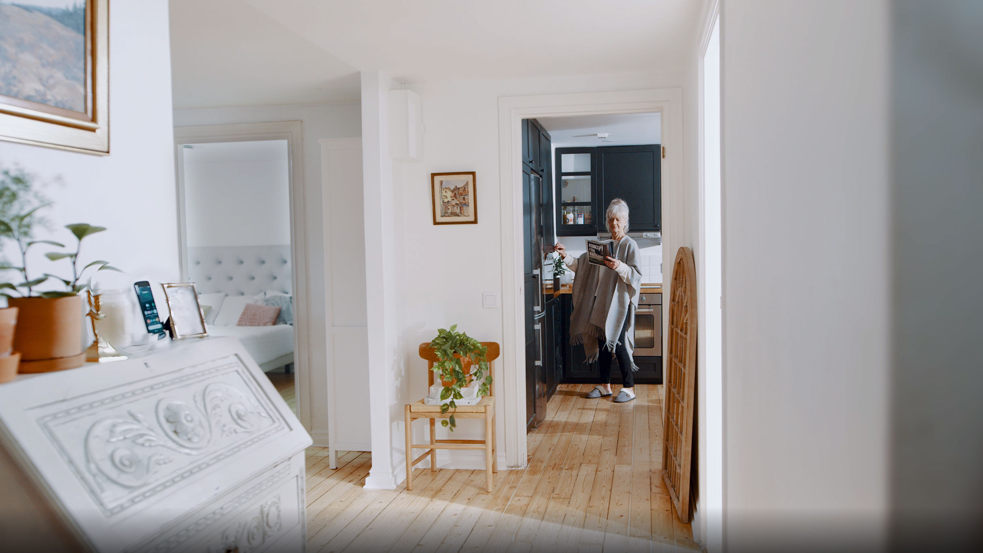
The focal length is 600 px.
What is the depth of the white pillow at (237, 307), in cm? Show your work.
Opposite edges: (214, 325), (263, 292)
Physical size across the line of sight ≈ 43.7 cm
Apparent size = √((263 - 214)² + (325 - 292)²) = 59 px
Distance from the camera = focal length · physical size / apparent size = 600 · 43.7 / 59 = 444.4 cm
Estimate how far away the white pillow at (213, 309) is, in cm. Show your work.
Opposite edges: (212, 293), (212, 324)
Physical size across the line of sight ≈ 23.0 cm
Apparent size = 324 - 293 = 31 px
Distance from the camera = focal length · physical size / apparent size = 600 · 23.0 / 31 = 445.2 cm
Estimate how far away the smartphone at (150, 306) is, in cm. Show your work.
Opposite edges: (142, 281), (159, 338)
Physical size across the line of sight ≈ 15.0 cm
Apparent size = √((159 - 142)² + (338 - 281)²) = 59 px
Distance from the camera = focal length · physical size / apparent size = 600 · 15.0 / 59 = 152.5 cm
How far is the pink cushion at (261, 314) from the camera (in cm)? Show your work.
Opposite edges: (240, 314), (279, 314)
Physical size across the line of sight ≈ 27.8 cm
Apparent size = 279 - 240 = 39 px
Distance from the camera = focal length · physical size / apparent size = 600 · 27.8 / 39 = 427.7 cm
